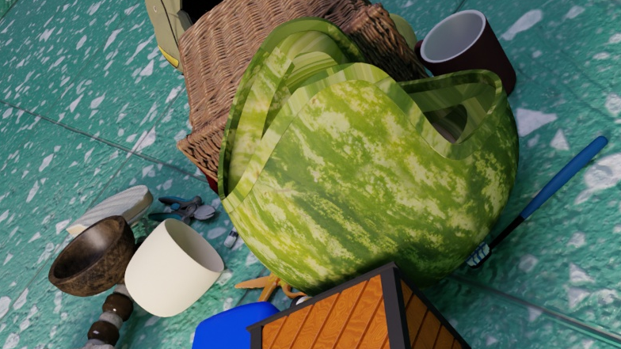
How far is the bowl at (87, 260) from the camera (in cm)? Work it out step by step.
Edge pixels: (50, 282), (130, 226)
Actual size across the line of sight ≈ 12.5 cm
Size in the image = √((130 − 50)² + (282 − 226)²) = 98 px
Focal length ≈ 730 px
Distance = focal length × actual size / size in the image = 730 × 12.5 / 98 = 93.1 cm
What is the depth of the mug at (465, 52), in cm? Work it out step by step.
Edge pixels: (418, 48), (516, 74)
Actual size across the line of sight ≈ 11.0 cm
Size in the image = √((516 − 418)² + (74 − 48)²) = 101 px
Distance = focal length × actual size / size in the image = 730 × 11.0 / 101 = 79.5 cm
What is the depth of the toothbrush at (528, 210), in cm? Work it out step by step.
Edge pixels: (468, 266), (604, 137)
Actual size across the line of sight ≈ 17.2 cm
Size in the image = √((604 − 468)² + (266 − 137)²) = 187 px
Distance = focal length × actual size / size in the image = 730 × 17.2 / 187 = 67.1 cm
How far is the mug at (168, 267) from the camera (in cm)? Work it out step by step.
Edge pixels: (202, 236), (139, 305)
Actual size across the line of sight ≈ 11.7 cm
Size in the image = √((202 − 139)² + (305 − 236)²) = 93 px
Distance = focal length × actual size / size in the image = 730 × 11.7 / 93 = 91.8 cm
